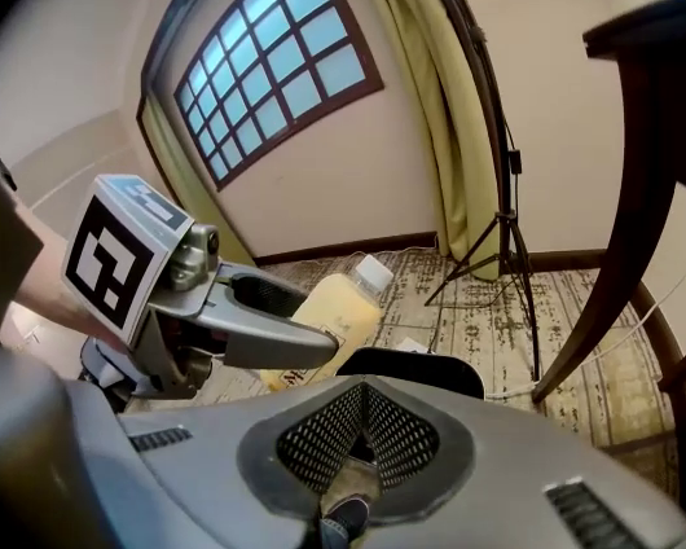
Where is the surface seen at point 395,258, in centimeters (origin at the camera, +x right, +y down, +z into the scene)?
(32.4, -10.1, 118.0)

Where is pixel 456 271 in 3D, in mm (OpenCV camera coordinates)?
(380, -11, 593)

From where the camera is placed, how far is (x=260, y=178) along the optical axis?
1.385 metres

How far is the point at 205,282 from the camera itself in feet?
0.382

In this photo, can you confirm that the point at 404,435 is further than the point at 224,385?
No

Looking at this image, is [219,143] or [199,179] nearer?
[219,143]

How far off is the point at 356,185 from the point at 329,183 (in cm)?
18.6

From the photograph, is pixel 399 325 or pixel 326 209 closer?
pixel 399 325

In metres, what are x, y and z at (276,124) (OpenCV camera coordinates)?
(-0.450, -0.956, 1.067)

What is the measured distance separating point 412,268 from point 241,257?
180.8 centimetres

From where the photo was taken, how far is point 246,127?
1.162 m

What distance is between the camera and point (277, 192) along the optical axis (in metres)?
1.400

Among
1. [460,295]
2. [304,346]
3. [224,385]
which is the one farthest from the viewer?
[224,385]

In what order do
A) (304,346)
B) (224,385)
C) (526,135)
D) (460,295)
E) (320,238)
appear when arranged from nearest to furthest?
(304,346)
(526,135)
(460,295)
(224,385)
(320,238)

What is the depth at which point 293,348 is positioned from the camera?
0.113 meters

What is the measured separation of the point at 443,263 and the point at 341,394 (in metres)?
1.017

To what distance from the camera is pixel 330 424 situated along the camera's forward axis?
0.078m

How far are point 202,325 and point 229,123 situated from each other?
1804 millimetres

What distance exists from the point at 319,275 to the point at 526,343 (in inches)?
49.04

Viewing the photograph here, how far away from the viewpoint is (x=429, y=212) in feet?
3.277

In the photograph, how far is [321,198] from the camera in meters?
1.268

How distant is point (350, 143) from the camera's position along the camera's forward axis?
37.37 inches

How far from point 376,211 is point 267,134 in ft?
3.006
